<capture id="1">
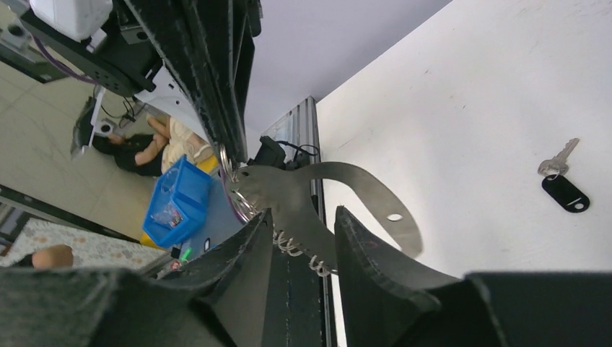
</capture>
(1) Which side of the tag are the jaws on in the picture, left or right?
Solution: Left
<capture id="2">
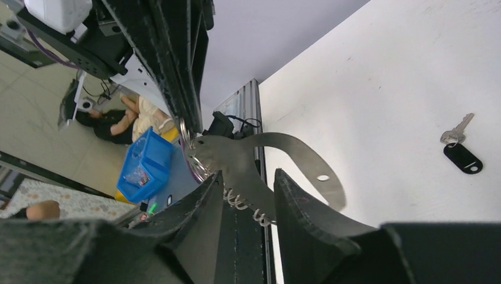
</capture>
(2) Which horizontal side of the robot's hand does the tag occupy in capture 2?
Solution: Right
